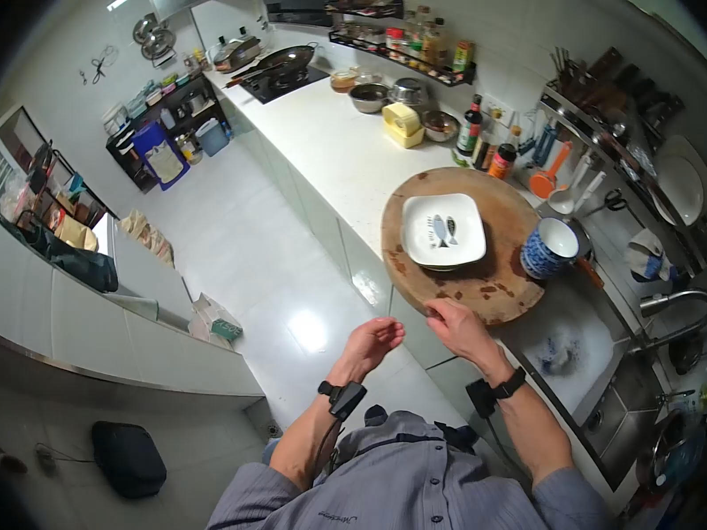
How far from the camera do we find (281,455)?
353 mm

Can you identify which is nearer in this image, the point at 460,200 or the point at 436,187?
the point at 460,200

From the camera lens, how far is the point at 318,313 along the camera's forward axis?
4.908 feet

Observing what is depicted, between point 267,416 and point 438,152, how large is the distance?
5.022 feet

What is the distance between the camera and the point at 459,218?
0.615 metres

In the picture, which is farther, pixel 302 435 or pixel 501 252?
pixel 501 252

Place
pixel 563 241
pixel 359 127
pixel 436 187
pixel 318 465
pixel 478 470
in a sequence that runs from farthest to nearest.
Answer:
pixel 359 127 > pixel 436 187 > pixel 563 241 > pixel 318 465 > pixel 478 470

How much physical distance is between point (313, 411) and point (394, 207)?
1.745 feet

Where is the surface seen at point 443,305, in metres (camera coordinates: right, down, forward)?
(0.155, 0.069, 0.447)

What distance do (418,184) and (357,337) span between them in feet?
1.549

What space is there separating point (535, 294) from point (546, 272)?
8.4cm

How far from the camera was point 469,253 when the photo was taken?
564 mm

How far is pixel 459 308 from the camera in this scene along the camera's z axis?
1.407ft

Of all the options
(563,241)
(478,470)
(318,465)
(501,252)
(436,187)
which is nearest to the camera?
(478,470)

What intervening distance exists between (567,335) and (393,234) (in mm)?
664

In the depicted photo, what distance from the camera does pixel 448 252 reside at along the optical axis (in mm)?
587

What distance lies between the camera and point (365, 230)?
0.780 m

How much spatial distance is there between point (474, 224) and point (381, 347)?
0.353 m

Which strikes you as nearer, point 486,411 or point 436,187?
point 486,411

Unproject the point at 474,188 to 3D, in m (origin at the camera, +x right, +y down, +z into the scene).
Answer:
(0.344, -0.225, 0.707)

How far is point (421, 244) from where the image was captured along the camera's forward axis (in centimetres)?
61.9

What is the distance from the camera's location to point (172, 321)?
1140mm

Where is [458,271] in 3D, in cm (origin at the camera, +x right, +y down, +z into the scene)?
(25.0, 1.5, 61.7)
